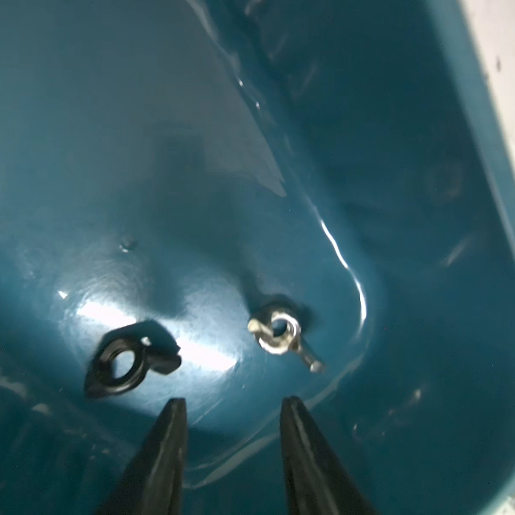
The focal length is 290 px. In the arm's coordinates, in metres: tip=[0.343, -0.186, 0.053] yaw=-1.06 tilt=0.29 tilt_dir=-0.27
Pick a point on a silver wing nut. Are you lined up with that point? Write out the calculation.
Silver wing nut: pixel (280, 334)
Going straight down, the gripper lands at: (218, 351)
Gap right in the picture ≈ 0.028 m
Gap up in the picture ≈ 0.006 m
Picture right, in the arm's axes = (cos(yaw), sin(yaw)) = (cos(-1.06), sin(-1.06)) = (0.489, -0.872)
Picture up, in the arm's axes = (-sin(yaw), cos(yaw)) = (0.872, 0.489)
Move = gap right × picture right + gap up × picture up = 0.028 × (0.489, -0.872) + 0.006 × (0.872, 0.489) = (0.019, -0.021) m
New position = tip + move = (0.343, -0.186) + (0.019, -0.021) = (0.362, -0.207) m
Length of the move = √(0.019² + (-0.021)²) = 0.028 m
Lined up (within 0.02 m)? 0.028 ≥ 0.02, so no
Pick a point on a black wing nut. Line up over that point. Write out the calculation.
Black wing nut: pixel (126, 365)
Going straight down, the gripper lands at: (218, 351)
Gap right in the picture ≈ -0.039 m
Gap up in the picture ≈ -0.001 m
Picture right, in the arm's axes = (cos(yaw), sin(yaw)) = (cos(-1.06), sin(-1.06)) = (0.489, -0.872)
Picture up, in the arm's axes = (-sin(yaw), cos(yaw)) = (0.872, 0.489)
Move = gap right × picture right + gap up × picture up = -0.039 × (0.489, -0.872) + (-0.001) × (0.872, 0.489) = (-0.020, 0.034) m
New position = tip + move = (0.343, -0.186) + (-0.020, 0.034) = (0.323, -0.152) m
Length of the move = √((-0.020)² + 0.034²) = 0.039 m
Already lined up (within 0.02 m)? 0.039 ≥ 0.02, so no
